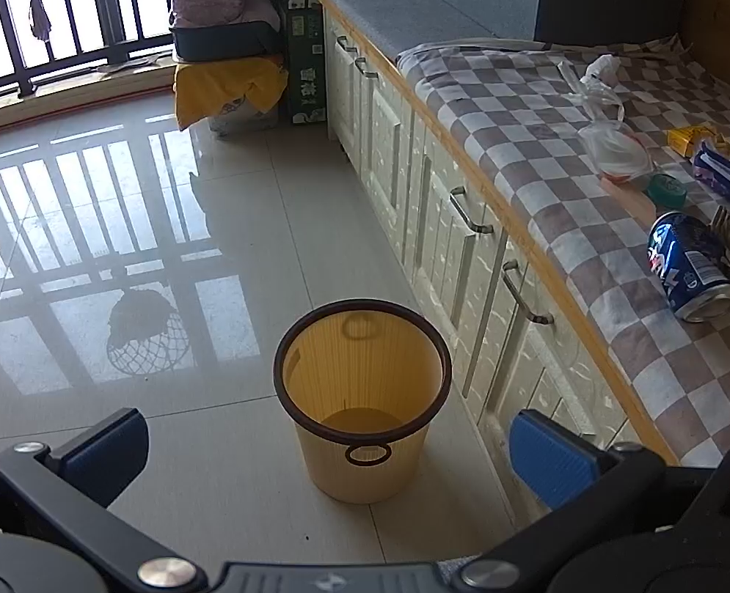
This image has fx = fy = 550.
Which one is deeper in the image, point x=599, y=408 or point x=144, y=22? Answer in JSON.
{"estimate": "point x=144, y=22"}
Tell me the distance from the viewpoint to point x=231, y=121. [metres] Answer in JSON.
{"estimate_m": 1.634}
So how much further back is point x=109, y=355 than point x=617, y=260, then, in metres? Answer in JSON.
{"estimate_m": 0.596}
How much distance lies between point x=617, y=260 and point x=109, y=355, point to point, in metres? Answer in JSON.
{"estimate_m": 0.994}
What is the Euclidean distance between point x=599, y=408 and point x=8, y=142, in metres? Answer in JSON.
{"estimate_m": 2.200}
